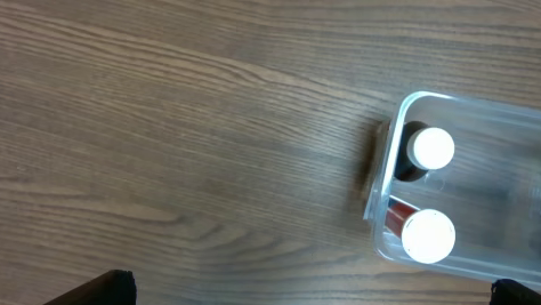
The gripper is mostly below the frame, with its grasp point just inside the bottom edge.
1. Which direction, left or right, aligns the end effector with the container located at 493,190?
right
2. Estimate the camera's range to the white cap located at 427,234. No need to be exact. Say it as you would aloud.
twenty-three centimetres
3. How far should I advance the hand so its fingertips are level with the container? No need to be exact. Say it as you would aloud.
twenty-six centimetres
4. Tell me whether the white cap located at 427,234 is left or right of the end effector.
right
